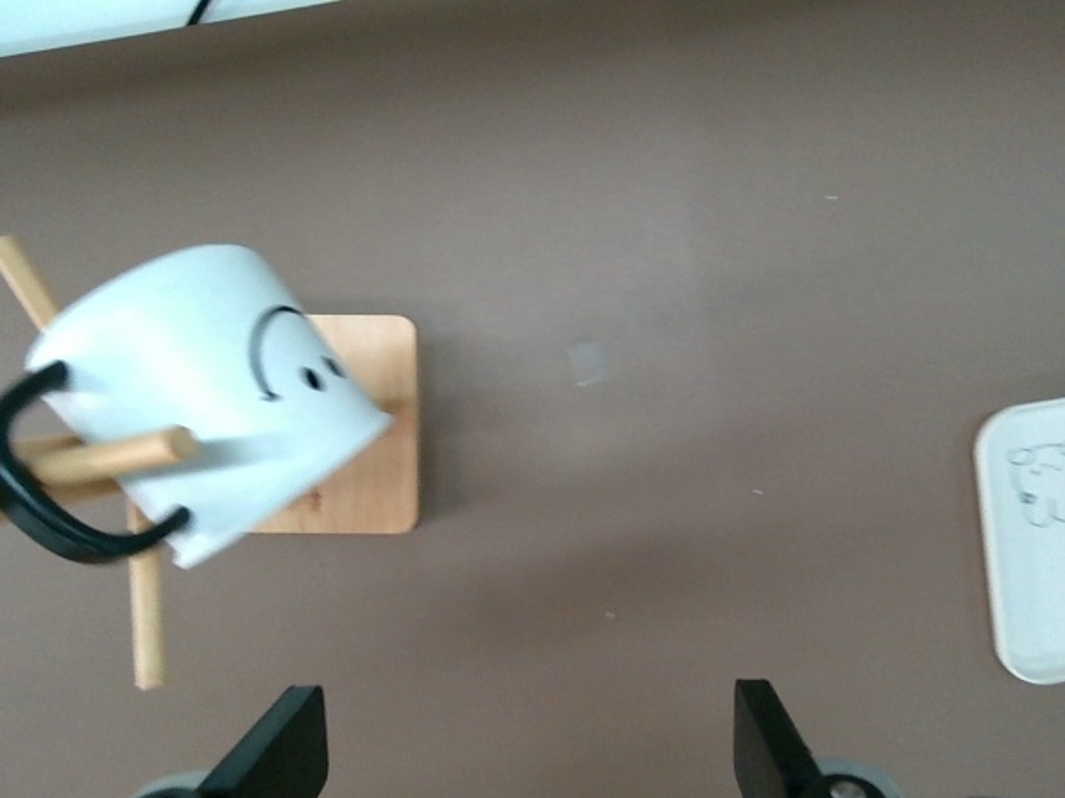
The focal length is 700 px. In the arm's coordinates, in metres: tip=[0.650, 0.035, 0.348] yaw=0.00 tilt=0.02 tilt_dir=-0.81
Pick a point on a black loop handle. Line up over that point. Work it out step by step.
Black loop handle: pixel (25, 501)
Where the gripper would land: (559, 472)
Offset right in the image ≈ -0.144 m
Offset up in the image ≈ 0.044 m (as if seen from straight overhead; perspective puts the point's pixel below the landing spot)
Image right, in the arm's axes = (cos(yaw), sin(yaw)) = (cos(0.00), sin(0.00)) = (1.000, 0.000)
Image up, in the arm's axes = (-sin(yaw), cos(yaw)) = (0.000, 1.000)
Move = offset right × image right + offset up × image up = -0.144 × (1.000, 0.000) + 0.044 × (0.000, 1.000) = (-0.144, 0.044) m
New position = tip + move = (0.650, 0.035) + (-0.144, 0.044) = (0.506, 0.079) m
Distance to move = √((-0.144)² + 0.044²) = 0.151 m
Already lined up (within 0.02 m)? 0.151 ≥ 0.02, so no
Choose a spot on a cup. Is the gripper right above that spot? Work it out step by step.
Cup: pixel (197, 340)
Where the gripper would land: (559, 472)
Offset right in the image ≈ -0.115 m
Offset up in the image ≈ 0.090 m
Image right, in the arm's axes = (cos(yaw), sin(yaw)) = (cos(0.00), sin(0.00)) = (1.000, 0.000)
Image up, in the arm's axes = (-sin(yaw), cos(yaw)) = (0.000, 1.000)
Move = offset right × image right + offset up × image up = -0.115 × (1.000, 0.000) + 0.090 × (0.000, 1.000) = (-0.115, 0.090) m
New position = tip + move = (0.650, 0.035) + (-0.115, 0.090) = (0.535, 0.125) m
Distance to move = √((-0.115)² + 0.090²) = 0.146 m
Lined up (within 0.02 m)? 0.146 ≥ 0.02, so no
